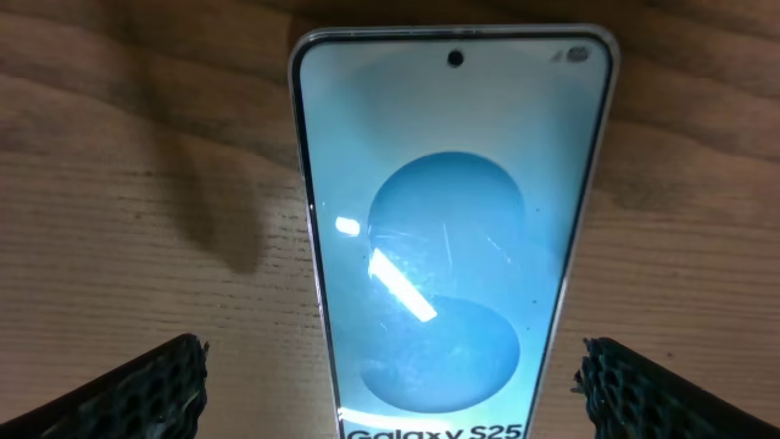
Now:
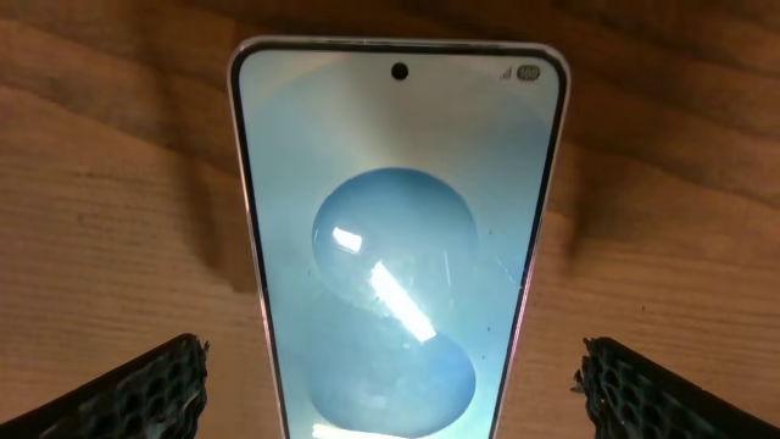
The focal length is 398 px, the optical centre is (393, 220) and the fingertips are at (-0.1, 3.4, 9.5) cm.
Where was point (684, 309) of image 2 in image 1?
[713, 273]
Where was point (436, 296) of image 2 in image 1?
[485, 274]
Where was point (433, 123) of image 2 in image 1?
[486, 107]
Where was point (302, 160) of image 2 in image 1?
[360, 149]
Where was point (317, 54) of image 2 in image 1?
[377, 45]
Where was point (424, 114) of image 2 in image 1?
[478, 98]
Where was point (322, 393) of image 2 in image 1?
[373, 372]
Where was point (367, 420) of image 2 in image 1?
[414, 396]
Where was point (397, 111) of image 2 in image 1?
[451, 97]
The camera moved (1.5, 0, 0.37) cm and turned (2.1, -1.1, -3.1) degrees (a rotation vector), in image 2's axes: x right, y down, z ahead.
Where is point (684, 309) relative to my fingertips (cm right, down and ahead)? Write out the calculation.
Same point in image 1: (713, 273)
Lens distortion: small
With the camera's turn undone = (713, 273) rotated by (-2.1, 1.1, 3.1) degrees = (724, 307)
Disparity in x = 724 - 684 = 40 px
Pixels from centre = 724 - 393 = 331 px
Depth = (focal length * move right - pixels from centre * move ahead) / disparity = (398 * 1.5 - 331 * 0.37) / 40 = (597 - 122.47) / 40 = 474.53 / 40 = 11.9 cm
Right of the camera = (x - centre x) * depth / focal length = (684 - 393) * 11.9 / 398 = 8.7 cm
Down from the camera = (y - centre y) * depth / focal length = (309 - 220) * 11.9 / 398 = 2.7 cm
From the fingertips = (right, down, depth) - fingertips = (8.7, 2.7, 11.9) - (-0.1, 3.4, 9.5) = (8.8, -0.7, 2.4) cm
Between the fingers? no
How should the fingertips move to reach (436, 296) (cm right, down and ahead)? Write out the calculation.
Same point in image 1: (485, 274)
Lens distortion: small
With the camera's turn undone = (485, 274) rotated by (-2.1, 1.1, 3.1) degrees = (490, 294)
Disparity in x = 490 - 436 = 54 px
Pixels from centre = 490 - 393 = 97 px
Depth = (focal length * move right - pixels from centre * move ahead) / disparity = (398 * 1.5 - 97 * 0.37) / 54 = (597 - 35.89) / 54 = 561.11 / 54 = 10.4 cm
Right of the camera = (x - centre x) * depth / focal length = (436 - 393) * 10.4 / 398 = 1.1 cm
Down from the camera = (y - centre y) * depth / focal length = (296 - 220) * 10.4 / 398 = 2.0 cm
From the fingertips = (right, down, depth) - fingertips = (1.1, 2.0, 10.4) - (-0.1, 3.4, 9.5) = (1.2, -1.4, 0.9) cm
Between the fingers? maybe
